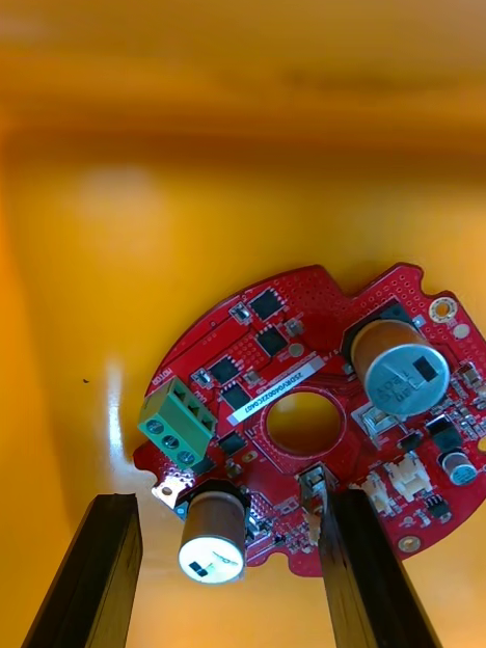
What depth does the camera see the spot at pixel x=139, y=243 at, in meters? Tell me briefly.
The camera is separated from the spot at pixel x=139, y=243 by 0.087m.

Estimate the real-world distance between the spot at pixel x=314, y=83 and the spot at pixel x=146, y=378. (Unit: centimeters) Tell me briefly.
The 3D distance between the spot at pixel x=314, y=83 and the spot at pixel x=146, y=378 comes to 7.4cm.

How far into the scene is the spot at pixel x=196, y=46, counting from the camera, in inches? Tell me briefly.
The spot at pixel x=196, y=46 appears at a camera distance of 2.9in.

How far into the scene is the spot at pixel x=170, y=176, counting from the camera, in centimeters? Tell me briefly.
In this image, the depth of the spot at pixel x=170, y=176 is roughly 8.1cm.

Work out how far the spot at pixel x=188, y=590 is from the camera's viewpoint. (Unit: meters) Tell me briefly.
The spot at pixel x=188, y=590 lies at roughly 0.139m from the camera.

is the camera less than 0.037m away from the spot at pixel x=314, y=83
no

